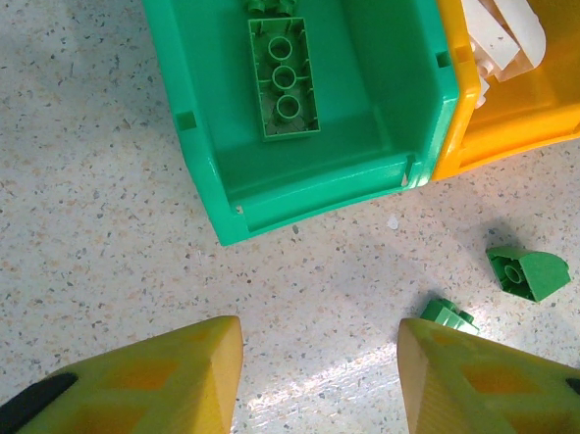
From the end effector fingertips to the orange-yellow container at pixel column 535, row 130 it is 19.6 cm.
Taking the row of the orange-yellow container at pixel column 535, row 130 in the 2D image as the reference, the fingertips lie below it.
